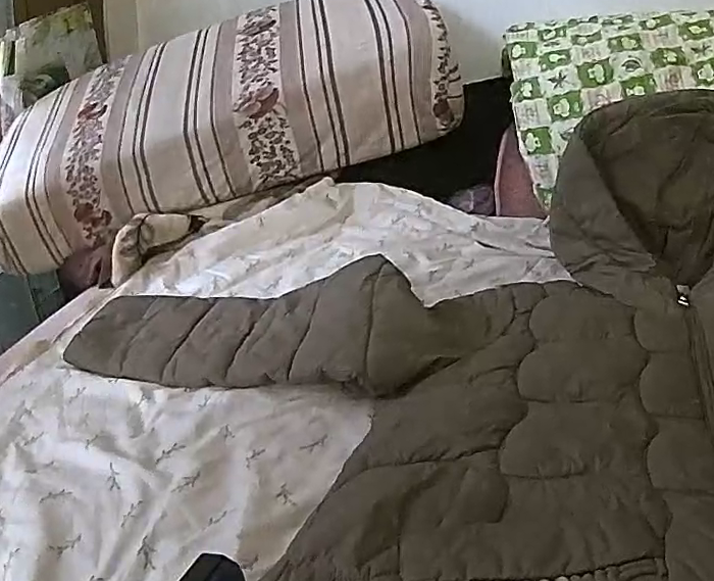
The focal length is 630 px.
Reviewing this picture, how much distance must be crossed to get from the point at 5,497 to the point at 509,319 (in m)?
0.48

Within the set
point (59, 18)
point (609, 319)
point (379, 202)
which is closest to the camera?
point (609, 319)

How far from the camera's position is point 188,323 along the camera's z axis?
64.8 centimetres

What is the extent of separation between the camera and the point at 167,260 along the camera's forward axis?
0.84 metres

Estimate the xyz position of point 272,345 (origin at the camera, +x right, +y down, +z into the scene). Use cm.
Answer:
(-7.6, 4.7, 55.9)

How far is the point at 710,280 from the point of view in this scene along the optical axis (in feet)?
1.93

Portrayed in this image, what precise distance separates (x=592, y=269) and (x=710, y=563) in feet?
1.35

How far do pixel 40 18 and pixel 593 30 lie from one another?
0.98m

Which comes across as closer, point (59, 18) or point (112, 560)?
point (112, 560)

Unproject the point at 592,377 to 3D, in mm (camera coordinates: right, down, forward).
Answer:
(186, 68, 471)

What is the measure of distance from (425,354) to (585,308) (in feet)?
0.61

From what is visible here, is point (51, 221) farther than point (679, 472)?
Yes

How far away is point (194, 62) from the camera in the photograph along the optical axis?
0.92 meters

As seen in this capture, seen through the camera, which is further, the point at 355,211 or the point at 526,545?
the point at 355,211

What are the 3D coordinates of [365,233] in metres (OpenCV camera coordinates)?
(0.010, -0.075, 0.834)

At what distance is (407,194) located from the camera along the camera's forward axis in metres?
0.86

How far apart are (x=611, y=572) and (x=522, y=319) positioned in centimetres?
32.6

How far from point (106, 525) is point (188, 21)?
111.8cm

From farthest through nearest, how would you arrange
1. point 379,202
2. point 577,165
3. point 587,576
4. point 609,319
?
point 379,202, point 577,165, point 609,319, point 587,576

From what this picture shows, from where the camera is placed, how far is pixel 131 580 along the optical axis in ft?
1.12

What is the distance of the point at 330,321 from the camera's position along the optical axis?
0.55m

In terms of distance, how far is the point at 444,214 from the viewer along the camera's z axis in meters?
0.83

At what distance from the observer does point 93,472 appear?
1.486ft
